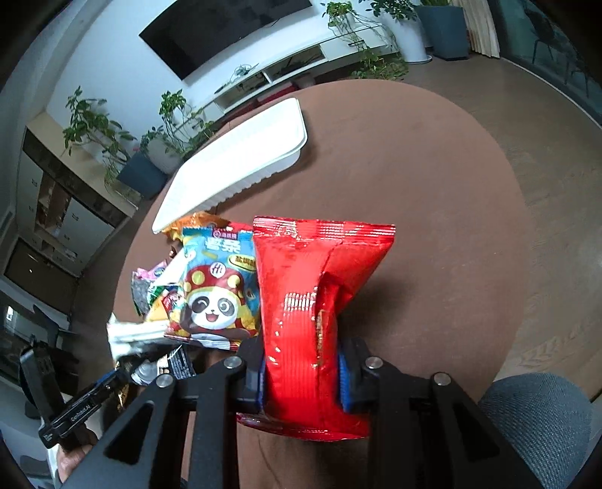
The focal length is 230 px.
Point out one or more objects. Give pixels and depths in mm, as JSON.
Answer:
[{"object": "printed panda packet", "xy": [216, 296], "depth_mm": 165}, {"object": "shiny red bag", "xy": [316, 301], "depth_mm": 84}]

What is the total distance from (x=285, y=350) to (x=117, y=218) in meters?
3.47

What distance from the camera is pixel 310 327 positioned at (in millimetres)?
80

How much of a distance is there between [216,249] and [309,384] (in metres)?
0.14

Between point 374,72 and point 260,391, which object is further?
point 374,72

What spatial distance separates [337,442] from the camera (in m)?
0.11

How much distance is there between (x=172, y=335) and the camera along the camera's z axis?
0.488ft

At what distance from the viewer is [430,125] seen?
0.650ft

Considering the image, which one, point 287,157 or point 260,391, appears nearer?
point 260,391

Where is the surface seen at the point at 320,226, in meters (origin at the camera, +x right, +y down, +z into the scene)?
(0.008, -0.015, 0.104)

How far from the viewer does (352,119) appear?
0.27m

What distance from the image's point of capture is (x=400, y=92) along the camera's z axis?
253 mm

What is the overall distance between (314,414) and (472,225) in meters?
0.16

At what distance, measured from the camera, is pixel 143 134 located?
5.573ft

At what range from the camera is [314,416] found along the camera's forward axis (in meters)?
0.07

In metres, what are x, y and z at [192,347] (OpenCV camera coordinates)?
(-0.099, 0.079, 0.181)

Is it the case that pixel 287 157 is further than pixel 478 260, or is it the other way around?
pixel 287 157

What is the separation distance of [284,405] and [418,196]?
17.7cm
